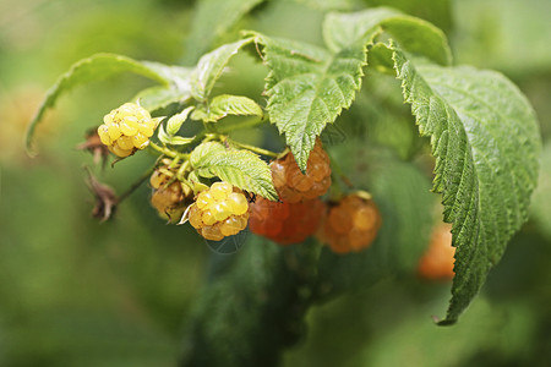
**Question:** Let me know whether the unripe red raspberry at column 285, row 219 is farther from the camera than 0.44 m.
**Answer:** No.

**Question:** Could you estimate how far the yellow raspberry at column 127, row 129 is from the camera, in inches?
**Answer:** Roughly 8 in.

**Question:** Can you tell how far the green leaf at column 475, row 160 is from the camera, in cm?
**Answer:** Roughly 23 cm.

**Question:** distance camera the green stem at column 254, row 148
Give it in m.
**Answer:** Roughly 0.23 m.

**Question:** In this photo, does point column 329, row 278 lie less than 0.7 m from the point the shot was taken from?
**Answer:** Yes.

